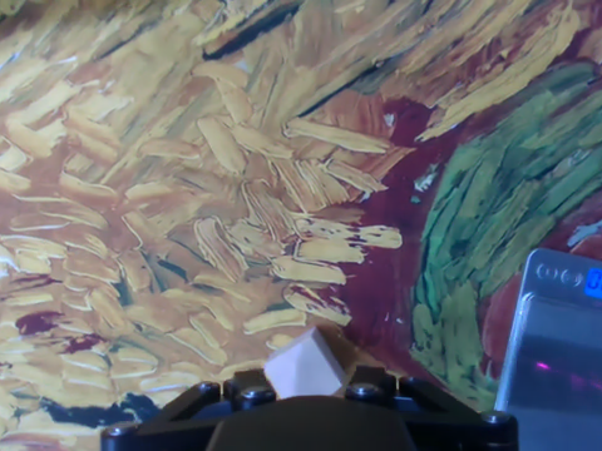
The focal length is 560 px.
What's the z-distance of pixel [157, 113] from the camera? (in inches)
12.8 in.

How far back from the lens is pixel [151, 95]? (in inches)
12.8 in.

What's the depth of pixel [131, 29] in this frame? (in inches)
12.8 in.

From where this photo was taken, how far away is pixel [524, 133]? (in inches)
12.0 in.

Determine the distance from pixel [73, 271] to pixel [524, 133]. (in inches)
10.4 in.

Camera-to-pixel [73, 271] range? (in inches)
12.9 in.

